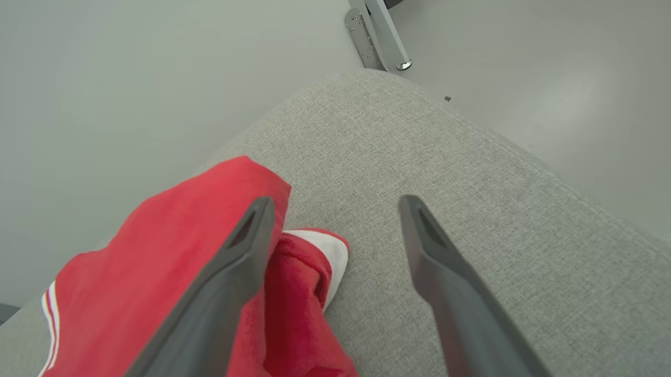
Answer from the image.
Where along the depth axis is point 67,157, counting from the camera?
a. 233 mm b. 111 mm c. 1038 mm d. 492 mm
d.
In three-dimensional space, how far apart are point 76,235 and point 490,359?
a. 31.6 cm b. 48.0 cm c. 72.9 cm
c.
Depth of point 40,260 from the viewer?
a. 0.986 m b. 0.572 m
b.
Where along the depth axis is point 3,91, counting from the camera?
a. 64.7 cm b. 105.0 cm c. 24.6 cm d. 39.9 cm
d.
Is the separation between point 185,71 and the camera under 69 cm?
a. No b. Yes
b.
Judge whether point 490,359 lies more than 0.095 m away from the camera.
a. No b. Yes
a.
